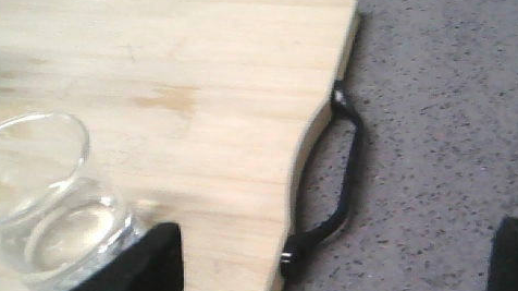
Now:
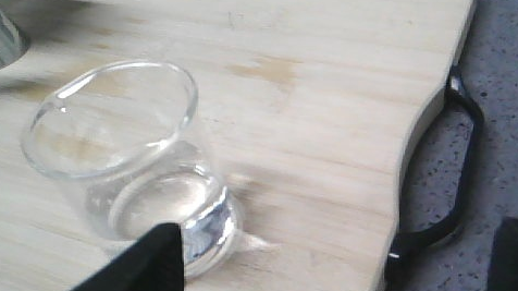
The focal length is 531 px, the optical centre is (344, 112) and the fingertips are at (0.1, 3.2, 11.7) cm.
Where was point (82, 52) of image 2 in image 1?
out of view
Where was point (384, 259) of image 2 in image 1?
[278, 259]
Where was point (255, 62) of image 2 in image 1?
[156, 92]
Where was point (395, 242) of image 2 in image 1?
[288, 243]
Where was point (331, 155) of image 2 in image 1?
[230, 173]
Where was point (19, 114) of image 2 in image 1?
out of view
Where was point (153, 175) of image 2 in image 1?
[64, 210]
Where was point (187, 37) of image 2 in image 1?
[90, 74]
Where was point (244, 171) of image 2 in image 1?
[151, 196]
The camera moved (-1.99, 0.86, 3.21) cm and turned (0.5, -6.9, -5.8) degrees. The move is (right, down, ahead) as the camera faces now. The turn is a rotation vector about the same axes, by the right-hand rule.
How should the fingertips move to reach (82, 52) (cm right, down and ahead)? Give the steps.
Match in image 1: out of view, so can't triangulate
Depth ~ 28.3 cm
Right of the camera ~ -13.8 cm
Down from the camera ~ -3.1 cm
From the fingertips = (right, down, depth) - fingertips = (-13.8, -3.1, 28.3) - (0.1, 3.2, 11.7) = (-13.9, -6.3, 16.6) cm
Would closing now pinch that exact spot? no
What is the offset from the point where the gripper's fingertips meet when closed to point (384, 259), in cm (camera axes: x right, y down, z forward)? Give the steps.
Match in image 1: (278, 259)
Lens distortion: small
With the camera's turn undone = (278, 259) rotated by (-0.5, 6.9, 5.8) degrees = (327, 258)
Parallax in x = 327 - 384 = -57 px
Pixels from centre = 327 - 344 = -17 px
Depth = (focal length * move right - pixels from centre * move ahead) / parallax = (531 * (-1.99) - (-17) * 3.21) / (-57) = (-1056.69 - (-54.57)) / (-57) = -1002.12 / (-57) = 17.6 cm
Right of the camera = (x - centre x) * depth / focal length = (384 - 344) * 17.6 / 531 = 1.3 cm
Down from the camera = (y - centre y) * depth / focal length = (259 - 112) * 17.6 / 531 = 4.9 cm
From the fingertips = (right, down, depth) - fingertips = (1.3, 4.9, 17.6) - (0.1, 3.2, 11.7) = (1.2, 1.7, 5.9) cm
Would closing now pinch that exact spot? no
